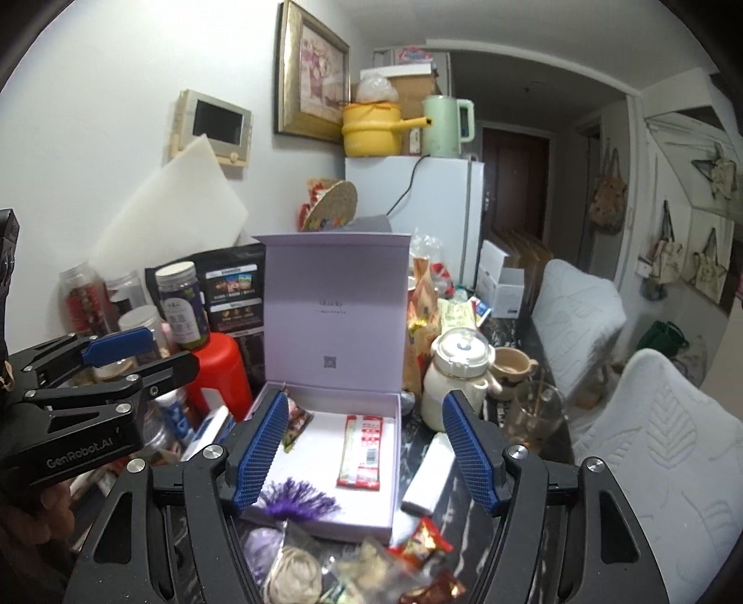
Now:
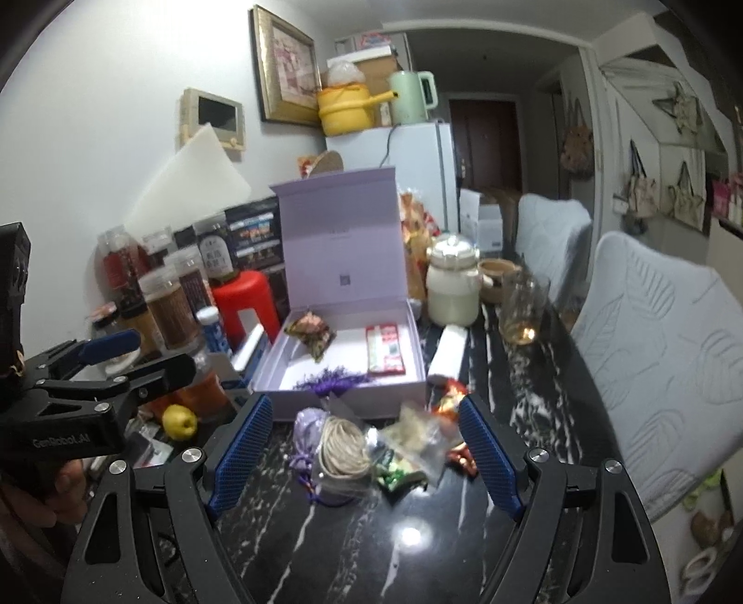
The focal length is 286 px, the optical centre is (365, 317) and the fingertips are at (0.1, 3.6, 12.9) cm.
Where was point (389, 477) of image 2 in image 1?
out of view
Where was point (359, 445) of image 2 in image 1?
[311, 574]
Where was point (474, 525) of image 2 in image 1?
out of view
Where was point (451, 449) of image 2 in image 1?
[406, 594]
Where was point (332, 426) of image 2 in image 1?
[283, 560]
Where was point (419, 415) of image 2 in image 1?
[381, 555]
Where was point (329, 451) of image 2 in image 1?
[276, 589]
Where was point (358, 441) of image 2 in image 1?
[310, 569]
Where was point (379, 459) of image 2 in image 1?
[329, 593]
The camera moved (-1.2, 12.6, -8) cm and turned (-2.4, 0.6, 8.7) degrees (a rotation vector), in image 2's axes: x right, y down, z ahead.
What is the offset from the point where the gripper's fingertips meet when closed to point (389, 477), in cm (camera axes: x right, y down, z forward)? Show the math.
In image 1: out of view, so can't triangulate
Estimated depth ≈ 26.2 cm
Right of the camera ≈ 2.5 cm
Down from the camera ≈ 16.5 cm
Offset = (right, down, depth) − fingertips = (2.5, 16.5, 26.2) − (0.1, 3.6, 12.9) = (2.4, 12.9, 13.3) cm
If I closed now, would that point be between the fingertips? no
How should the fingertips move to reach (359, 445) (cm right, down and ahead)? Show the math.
In image 1: (311, 574)
Lens distortion: too large to triangulate
Estimated depth ≈ 28.8 cm
Right of the camera ≈ -0.7 cm
Down from the camera ≈ 13.9 cm
Offset = (right, down, depth) − fingertips = (-0.7, 13.9, 28.8) − (0.1, 3.6, 12.9) = (-0.8, 10.3, 15.9) cm
If I closed now, would that point be between the fingertips? no
